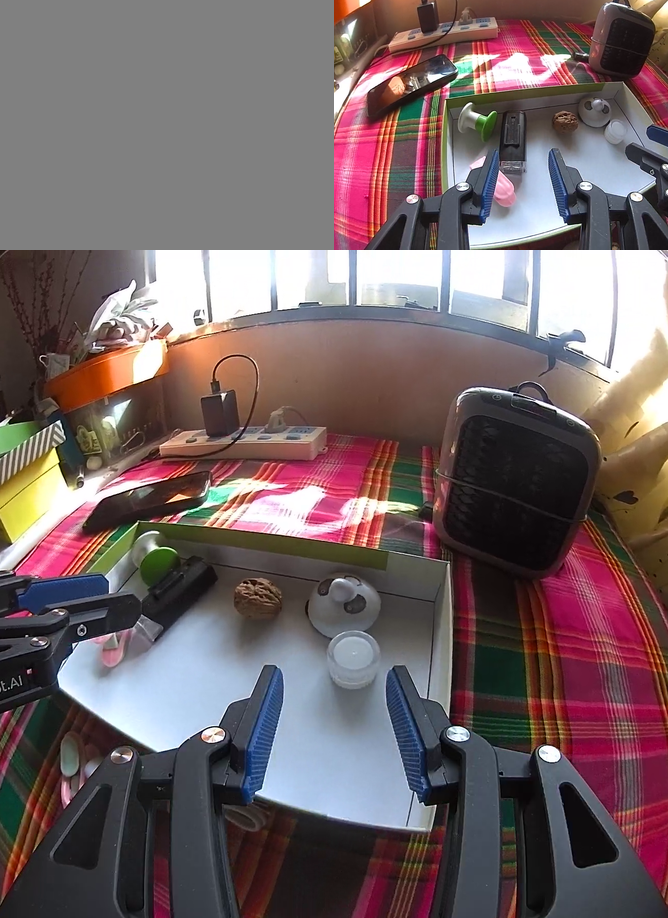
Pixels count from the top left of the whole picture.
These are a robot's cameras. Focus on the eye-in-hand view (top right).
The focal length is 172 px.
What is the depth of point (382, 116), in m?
0.18
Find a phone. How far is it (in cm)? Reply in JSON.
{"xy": [412, 82], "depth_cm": 21.8}
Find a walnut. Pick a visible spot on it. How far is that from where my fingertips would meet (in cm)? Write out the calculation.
Where the fingertips would meet: pixel (522, 154), depth ≈ 13.1 cm
Walnut: pixel (565, 122), depth ≈ 17.6 cm
Ahead = object depth − fingertip depth = 17.6 − 13.1 = 4.5 cm
Right of the fingertips ≈ 4.5 cm
Down from the fingertips ≈ -2.2 cm
Total distance = √(ahead² + right² + down²) = √(4.5² + 4.5² + (-2.2)²) = 6.7 cm
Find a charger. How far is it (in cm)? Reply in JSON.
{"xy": [445, 35], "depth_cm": 30.1}
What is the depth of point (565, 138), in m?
0.19
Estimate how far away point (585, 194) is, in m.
0.07
